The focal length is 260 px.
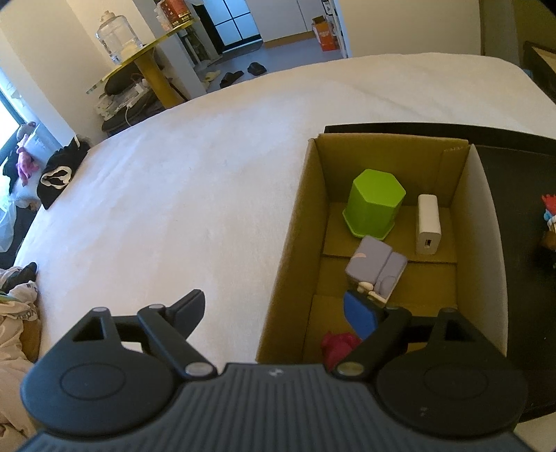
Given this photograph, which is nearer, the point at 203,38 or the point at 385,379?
the point at 385,379

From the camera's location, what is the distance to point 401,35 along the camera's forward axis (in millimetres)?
1030

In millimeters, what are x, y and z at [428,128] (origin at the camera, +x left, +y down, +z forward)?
(-203, -136, 278)

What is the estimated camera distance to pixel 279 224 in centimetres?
31.2

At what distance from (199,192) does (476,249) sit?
14.97 inches

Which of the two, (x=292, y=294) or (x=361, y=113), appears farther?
(x=361, y=113)

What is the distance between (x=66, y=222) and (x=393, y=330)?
818mm

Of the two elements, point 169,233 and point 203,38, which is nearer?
point 169,233

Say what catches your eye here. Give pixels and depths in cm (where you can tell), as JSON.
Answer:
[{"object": "round side table", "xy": [146, 56]}, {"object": "white bed", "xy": [209, 174], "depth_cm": 42.5}, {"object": "glass jar", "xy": [116, 35]}]

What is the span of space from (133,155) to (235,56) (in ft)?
7.983

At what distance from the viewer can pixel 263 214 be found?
0.330 m

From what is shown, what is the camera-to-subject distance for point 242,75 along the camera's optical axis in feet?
6.107

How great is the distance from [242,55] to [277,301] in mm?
2917

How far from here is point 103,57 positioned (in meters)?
1.167

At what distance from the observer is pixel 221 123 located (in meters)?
0.524

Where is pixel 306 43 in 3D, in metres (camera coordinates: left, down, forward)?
(-0.298, -1.772, 1.949)

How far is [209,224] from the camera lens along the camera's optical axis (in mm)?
355

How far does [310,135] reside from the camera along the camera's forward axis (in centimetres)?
39.5
